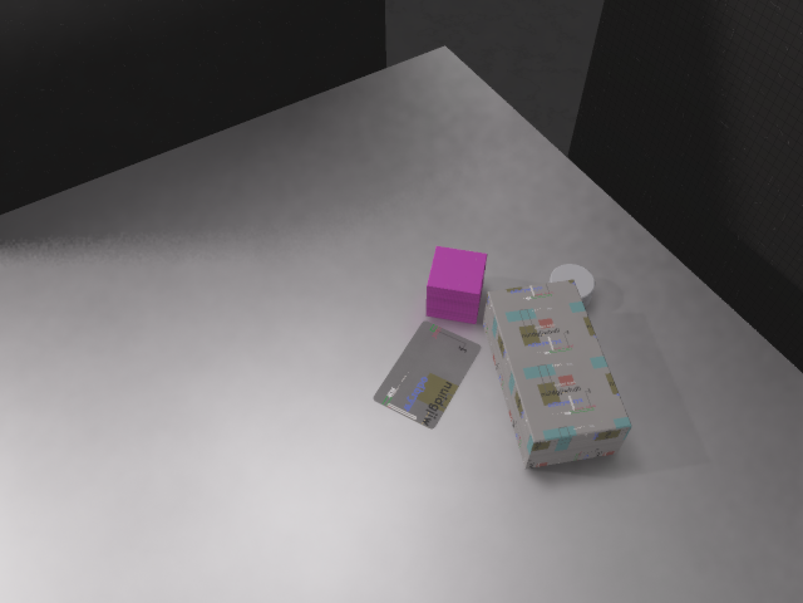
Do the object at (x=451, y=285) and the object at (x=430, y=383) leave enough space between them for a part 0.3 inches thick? no
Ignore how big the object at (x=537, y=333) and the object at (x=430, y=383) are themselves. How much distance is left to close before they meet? 0.3 inches
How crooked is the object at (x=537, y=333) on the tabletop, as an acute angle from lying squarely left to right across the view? 80°
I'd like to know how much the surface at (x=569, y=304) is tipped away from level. 0°
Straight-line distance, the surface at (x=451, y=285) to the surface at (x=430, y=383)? 3.1 inches
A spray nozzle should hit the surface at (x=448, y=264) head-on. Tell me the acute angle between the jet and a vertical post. 0°
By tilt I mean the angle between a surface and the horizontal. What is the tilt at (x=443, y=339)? 0°
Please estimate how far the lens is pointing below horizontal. 54°
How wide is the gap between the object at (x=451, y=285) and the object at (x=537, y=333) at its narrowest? 0.2 inches
